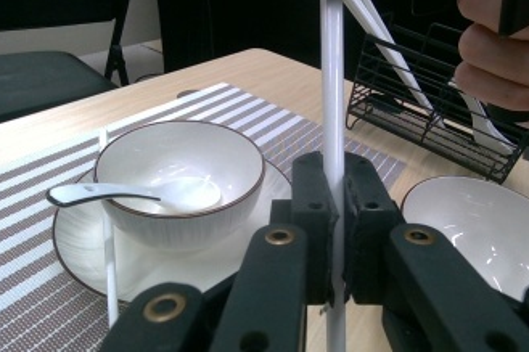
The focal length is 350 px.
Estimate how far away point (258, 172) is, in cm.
26.3
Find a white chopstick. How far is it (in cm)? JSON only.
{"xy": [106, 229], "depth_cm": 23.5}
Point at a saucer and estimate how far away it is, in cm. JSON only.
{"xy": [150, 267], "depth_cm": 25.1}
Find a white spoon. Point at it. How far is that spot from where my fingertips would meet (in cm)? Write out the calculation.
Where the fingertips would meet: at (326, 182), depth: about 11.4 cm
White spoon: at (188, 195), depth: about 27.1 cm
Ahead = object depth - fingertip depth = 27.1 - 11.4 = 15.7 cm
Right of the fingertips: about -9.3 cm
Down from the fingertips: about 2.1 cm
Total distance = sqrt(ahead^2 + right^2 + down^2) = sqrt(15.7^2 + (-9.3)^2 + 2.1^2) = 18.4 cm
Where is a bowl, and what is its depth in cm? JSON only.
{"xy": [166, 153], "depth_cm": 28.8}
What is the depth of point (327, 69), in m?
0.089
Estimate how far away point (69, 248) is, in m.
0.235
